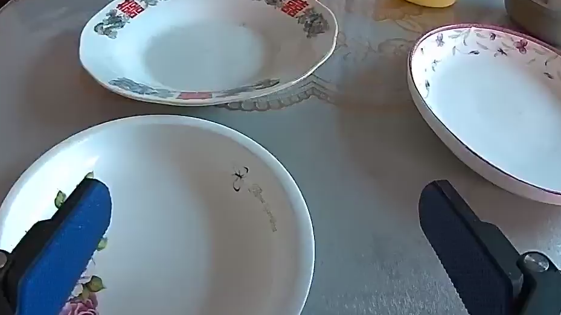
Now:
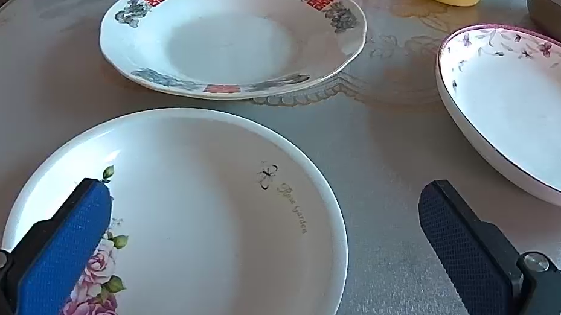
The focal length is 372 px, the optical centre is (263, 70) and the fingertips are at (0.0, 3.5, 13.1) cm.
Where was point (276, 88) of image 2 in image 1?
[247, 93]
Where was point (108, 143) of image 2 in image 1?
[88, 150]
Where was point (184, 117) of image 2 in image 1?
[159, 124]
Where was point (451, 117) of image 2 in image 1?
[422, 117]
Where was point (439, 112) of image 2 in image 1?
[410, 112]
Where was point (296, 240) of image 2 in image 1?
[266, 239]
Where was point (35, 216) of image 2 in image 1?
[27, 219]
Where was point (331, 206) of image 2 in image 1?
[298, 205]
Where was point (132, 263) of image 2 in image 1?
[111, 264]
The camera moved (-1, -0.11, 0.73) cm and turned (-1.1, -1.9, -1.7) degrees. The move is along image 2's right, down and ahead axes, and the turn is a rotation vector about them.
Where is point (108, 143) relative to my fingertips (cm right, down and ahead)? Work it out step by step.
In image 1: (88, 150)
Lens distortion: too large to triangulate
Estimated depth ≈ 17.5 cm
Right of the camera ≈ -7.9 cm
Down from the camera ≈ 3.7 cm
Offset = (right, down, depth) - fingertips = (-7.9, 3.7, 17.5) - (0.0, 3.5, 13.1) = (-7.9, 0.2, 4.4) cm
Between the fingers? no
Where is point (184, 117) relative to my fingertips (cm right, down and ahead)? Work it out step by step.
In image 1: (159, 124)
Lens distortion: too large to triangulate
Estimated depth ≈ 18.7 cm
Right of the camera = (x - centre x) × depth / focal length = (184 - 263) × 18.7 / 372 = -4.0 cm
Down from the camera = (y - centre y) × depth / focal length = (117 - 70) × 18.7 / 372 = 2.4 cm
Offset = (right, down, depth) - fingertips = (-4.0, 2.4, 18.7) - (0.0, 3.5, 13.1) = (-4.0, -1.1, 5.6) cm
Between the fingers? no
